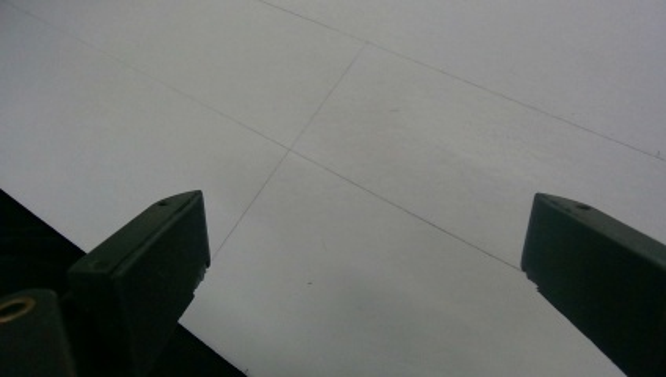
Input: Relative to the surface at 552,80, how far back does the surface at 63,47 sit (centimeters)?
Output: about 4.4 cm
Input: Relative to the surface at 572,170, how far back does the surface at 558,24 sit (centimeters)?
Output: about 3.6 cm
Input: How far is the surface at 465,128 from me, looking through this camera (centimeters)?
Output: about 19.8 cm
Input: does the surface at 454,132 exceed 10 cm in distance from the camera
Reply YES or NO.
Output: YES
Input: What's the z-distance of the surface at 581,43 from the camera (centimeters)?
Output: about 21.3 cm
